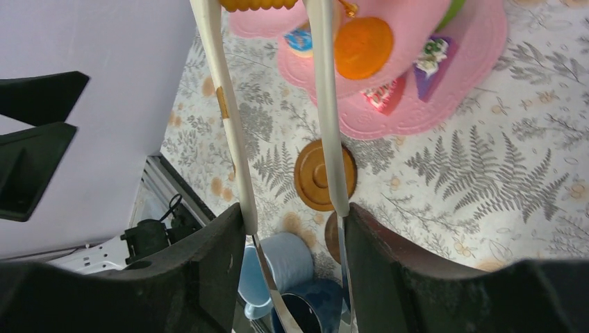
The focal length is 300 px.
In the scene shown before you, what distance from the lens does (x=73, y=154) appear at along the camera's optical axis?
0.70m

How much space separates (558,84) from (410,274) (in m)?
0.34

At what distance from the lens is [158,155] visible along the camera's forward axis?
2.826 ft

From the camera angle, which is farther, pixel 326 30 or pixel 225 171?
pixel 225 171

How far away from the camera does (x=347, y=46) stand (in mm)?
293

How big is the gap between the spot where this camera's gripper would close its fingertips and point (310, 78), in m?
0.23

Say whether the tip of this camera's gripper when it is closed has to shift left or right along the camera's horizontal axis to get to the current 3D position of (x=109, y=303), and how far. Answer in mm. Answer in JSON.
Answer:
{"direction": "left", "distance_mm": 29}

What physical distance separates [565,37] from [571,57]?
0.069 ft

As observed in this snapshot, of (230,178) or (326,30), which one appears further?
(230,178)

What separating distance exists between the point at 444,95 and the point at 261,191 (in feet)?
1.11

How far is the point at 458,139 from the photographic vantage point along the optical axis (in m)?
0.35

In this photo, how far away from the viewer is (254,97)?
0.56 m

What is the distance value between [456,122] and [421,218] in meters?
0.12

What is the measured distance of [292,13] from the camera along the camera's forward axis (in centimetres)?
22.9

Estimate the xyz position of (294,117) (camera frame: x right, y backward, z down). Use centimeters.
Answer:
(-0.5, -50.3, -8.8)

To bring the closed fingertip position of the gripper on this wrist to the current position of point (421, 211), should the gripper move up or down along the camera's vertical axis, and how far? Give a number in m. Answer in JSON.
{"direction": "down", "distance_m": 0.034}

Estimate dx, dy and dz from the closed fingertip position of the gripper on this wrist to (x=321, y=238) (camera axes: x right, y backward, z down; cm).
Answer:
(3.8, -31.9, 8.8)

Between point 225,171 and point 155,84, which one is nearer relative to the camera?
point 225,171

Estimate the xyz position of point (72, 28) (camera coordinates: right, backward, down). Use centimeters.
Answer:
(-44.1, -58.3, -27.7)

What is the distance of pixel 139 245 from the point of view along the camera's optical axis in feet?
1.82

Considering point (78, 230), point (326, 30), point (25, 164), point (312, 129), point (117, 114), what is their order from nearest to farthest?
point (326, 30)
point (25, 164)
point (312, 129)
point (117, 114)
point (78, 230)

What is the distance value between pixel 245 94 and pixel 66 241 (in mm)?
663

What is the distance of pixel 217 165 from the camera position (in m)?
0.64

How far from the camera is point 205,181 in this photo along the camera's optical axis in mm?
662

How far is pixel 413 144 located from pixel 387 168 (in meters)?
0.05

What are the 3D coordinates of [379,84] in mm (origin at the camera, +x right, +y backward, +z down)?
(78, -286, -81)

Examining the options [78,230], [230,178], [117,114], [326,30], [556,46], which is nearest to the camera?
[326,30]
